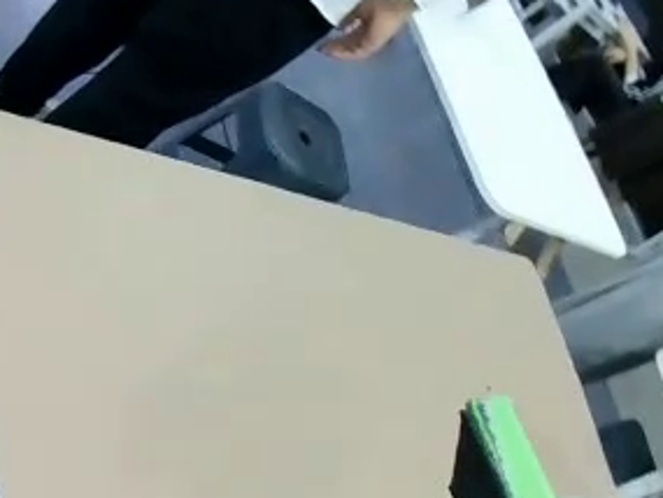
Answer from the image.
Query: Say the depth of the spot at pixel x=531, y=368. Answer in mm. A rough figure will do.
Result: 1137
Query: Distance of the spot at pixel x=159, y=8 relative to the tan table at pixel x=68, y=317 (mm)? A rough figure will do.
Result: 643
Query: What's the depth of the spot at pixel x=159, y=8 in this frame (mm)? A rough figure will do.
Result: 1117
